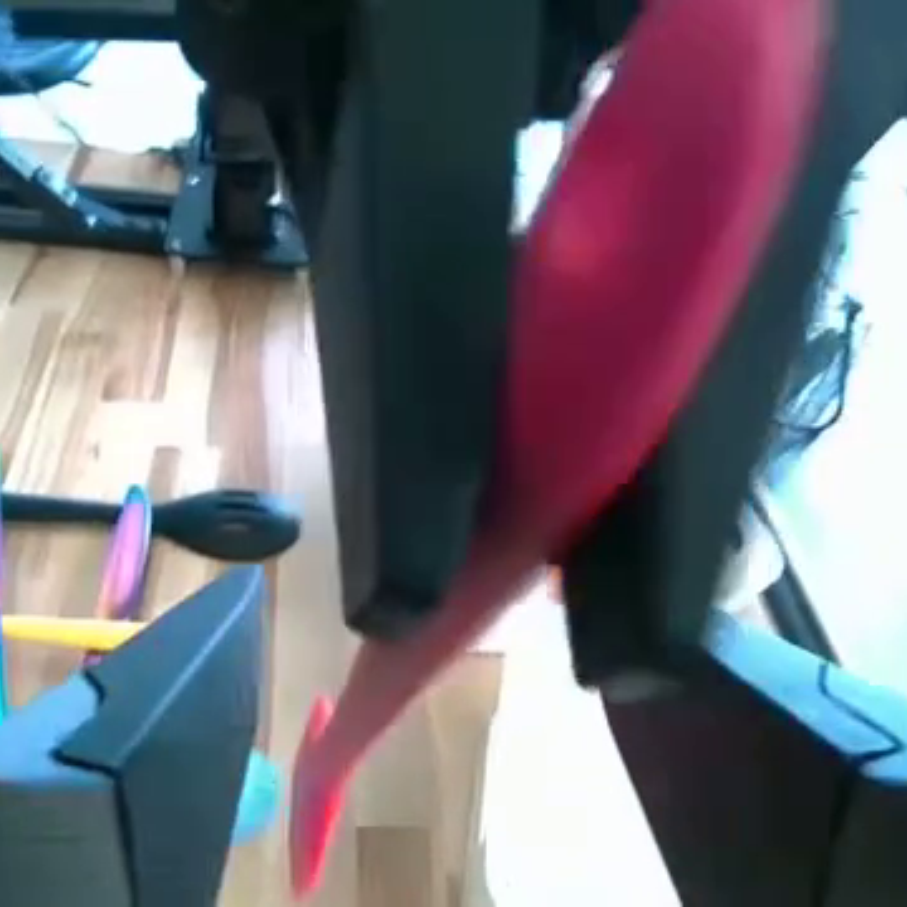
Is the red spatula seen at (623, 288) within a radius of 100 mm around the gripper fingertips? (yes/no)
yes
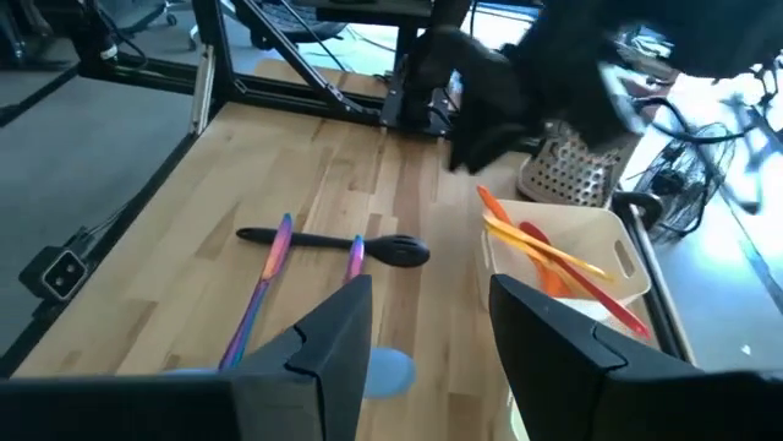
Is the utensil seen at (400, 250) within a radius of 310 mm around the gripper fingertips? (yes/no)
no
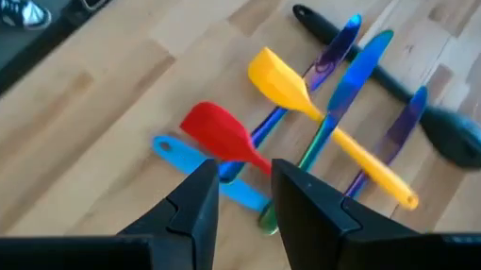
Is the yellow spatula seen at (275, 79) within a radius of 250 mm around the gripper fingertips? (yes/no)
yes
